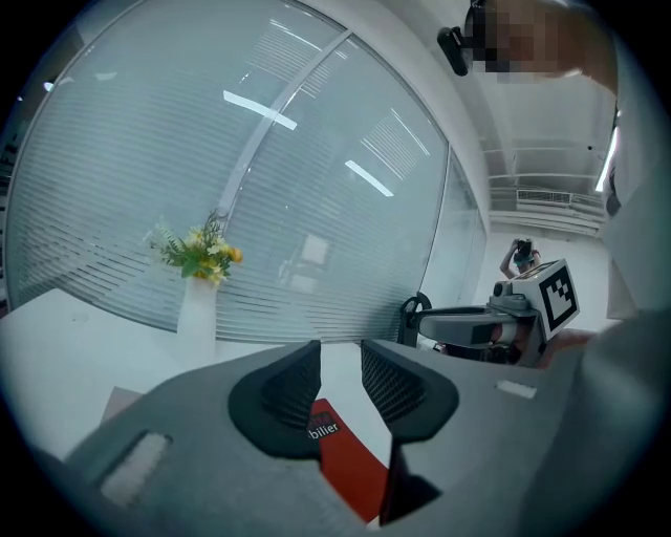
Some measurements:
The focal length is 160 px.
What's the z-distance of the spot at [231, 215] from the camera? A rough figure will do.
38 cm

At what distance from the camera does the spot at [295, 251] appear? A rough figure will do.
51 cm

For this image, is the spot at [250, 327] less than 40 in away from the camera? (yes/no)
yes

